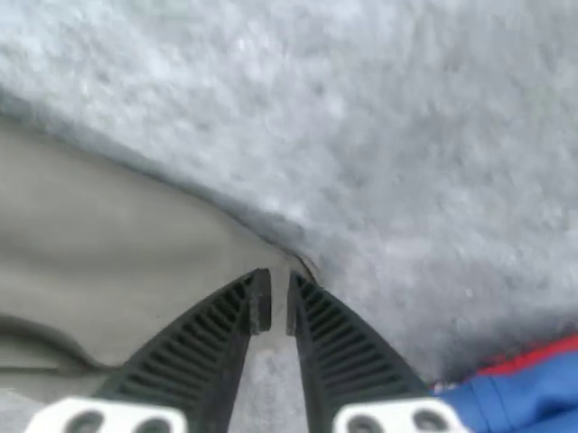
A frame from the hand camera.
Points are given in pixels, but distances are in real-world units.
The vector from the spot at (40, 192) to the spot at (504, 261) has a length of 6.6 inches.
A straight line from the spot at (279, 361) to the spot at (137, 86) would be 5.0 inches long.
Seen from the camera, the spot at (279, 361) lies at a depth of 7.2 inches.
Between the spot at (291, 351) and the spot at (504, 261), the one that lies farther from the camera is the spot at (291, 351).
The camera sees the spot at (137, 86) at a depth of 5.1 inches.
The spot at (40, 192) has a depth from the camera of 5.5 inches.
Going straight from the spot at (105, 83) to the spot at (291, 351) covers 5.0 inches.
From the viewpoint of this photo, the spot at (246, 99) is 5.1 inches away.
